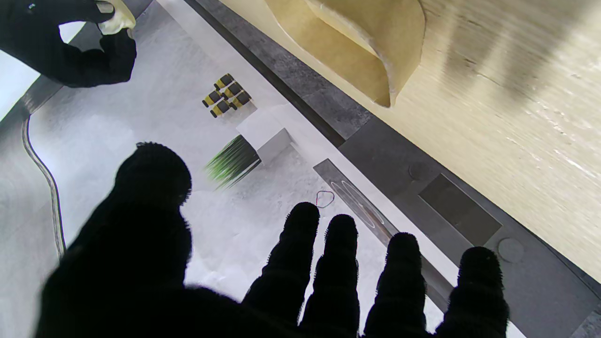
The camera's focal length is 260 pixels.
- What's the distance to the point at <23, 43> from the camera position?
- about 252 mm
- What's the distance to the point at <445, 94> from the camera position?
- about 211 mm
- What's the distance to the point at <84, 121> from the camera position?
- about 714 mm
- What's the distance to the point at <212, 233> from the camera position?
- about 515 mm
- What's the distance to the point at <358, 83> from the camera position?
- about 261 mm
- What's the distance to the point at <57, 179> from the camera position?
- about 682 mm
